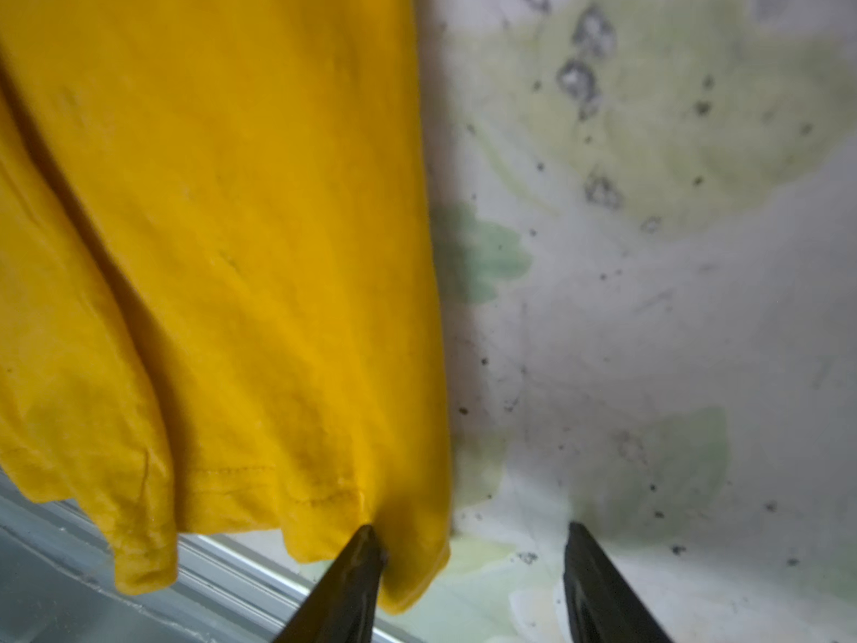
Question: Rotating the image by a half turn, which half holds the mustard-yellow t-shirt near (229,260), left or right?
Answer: Right.

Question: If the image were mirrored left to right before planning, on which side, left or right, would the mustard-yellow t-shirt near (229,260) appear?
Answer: Right.

